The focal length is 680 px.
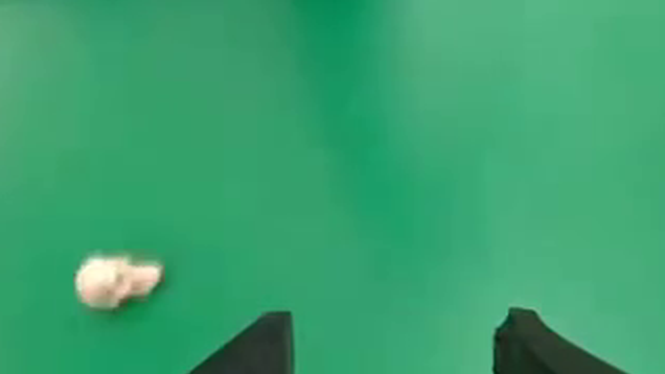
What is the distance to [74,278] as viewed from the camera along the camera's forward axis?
0.302 meters

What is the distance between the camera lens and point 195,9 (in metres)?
0.385

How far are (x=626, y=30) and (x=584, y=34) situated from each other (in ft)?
0.068

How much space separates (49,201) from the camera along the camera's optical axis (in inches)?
12.84

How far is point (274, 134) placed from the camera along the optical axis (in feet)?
1.090

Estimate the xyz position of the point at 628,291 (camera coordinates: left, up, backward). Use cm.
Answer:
(-11.9, -4.2, -27.2)

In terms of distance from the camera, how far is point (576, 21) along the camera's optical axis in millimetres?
350

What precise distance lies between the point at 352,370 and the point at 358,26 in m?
0.185

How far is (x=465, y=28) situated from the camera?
0.355 m

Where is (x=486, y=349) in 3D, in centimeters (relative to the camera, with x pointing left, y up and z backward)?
(-6.0, -6.4, -26.4)

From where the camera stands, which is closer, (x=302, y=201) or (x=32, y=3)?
(x=302, y=201)

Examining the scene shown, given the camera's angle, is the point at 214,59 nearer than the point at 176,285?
No

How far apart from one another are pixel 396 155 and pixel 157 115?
124mm

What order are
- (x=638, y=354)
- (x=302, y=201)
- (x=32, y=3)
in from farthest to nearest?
(x=32, y=3) > (x=302, y=201) > (x=638, y=354)

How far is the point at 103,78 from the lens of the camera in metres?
0.365

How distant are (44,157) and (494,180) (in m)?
0.220

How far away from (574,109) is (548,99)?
0.041ft

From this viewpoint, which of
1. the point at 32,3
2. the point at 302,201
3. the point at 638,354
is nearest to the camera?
the point at 638,354

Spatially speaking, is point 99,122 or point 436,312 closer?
point 436,312

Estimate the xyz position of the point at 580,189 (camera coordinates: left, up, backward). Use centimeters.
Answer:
(-10.8, -0.1, -29.9)

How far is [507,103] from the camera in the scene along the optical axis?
1.073ft

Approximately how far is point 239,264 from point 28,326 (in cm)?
9.6

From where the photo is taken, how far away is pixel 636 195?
29.5cm
